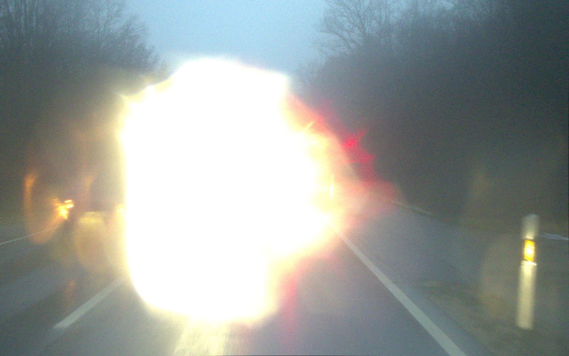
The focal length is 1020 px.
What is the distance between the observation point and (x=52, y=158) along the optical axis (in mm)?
46714

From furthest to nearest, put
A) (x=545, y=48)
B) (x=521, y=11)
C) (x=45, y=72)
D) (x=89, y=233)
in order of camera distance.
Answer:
1. (x=45, y=72)
2. (x=545, y=48)
3. (x=521, y=11)
4. (x=89, y=233)

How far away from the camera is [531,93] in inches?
1498

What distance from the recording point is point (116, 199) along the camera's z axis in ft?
72.3

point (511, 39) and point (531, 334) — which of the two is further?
point (511, 39)

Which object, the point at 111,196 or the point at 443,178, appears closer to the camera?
the point at 111,196

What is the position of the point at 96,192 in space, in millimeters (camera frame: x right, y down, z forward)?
(-4051, 401, 22107)

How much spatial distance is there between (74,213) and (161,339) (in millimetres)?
13807

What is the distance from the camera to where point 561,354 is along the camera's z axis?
29.1 feet

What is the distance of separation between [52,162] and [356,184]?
1565 cm

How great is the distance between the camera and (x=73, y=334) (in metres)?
9.35

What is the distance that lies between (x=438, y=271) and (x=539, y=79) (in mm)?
22413

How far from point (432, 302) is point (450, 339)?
6.46 feet

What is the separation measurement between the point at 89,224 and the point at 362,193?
18389mm

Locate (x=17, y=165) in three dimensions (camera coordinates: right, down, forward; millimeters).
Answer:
(-10964, -360, 42056)

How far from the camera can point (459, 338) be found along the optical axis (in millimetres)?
8665

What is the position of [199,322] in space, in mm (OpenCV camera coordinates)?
(-783, 1383, 9583)

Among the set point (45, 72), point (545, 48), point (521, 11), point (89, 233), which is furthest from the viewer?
point (45, 72)

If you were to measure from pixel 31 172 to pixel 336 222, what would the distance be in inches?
861

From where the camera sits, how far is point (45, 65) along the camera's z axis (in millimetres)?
46423

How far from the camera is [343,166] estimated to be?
38.9 metres

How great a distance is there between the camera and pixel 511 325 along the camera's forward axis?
10.0 meters
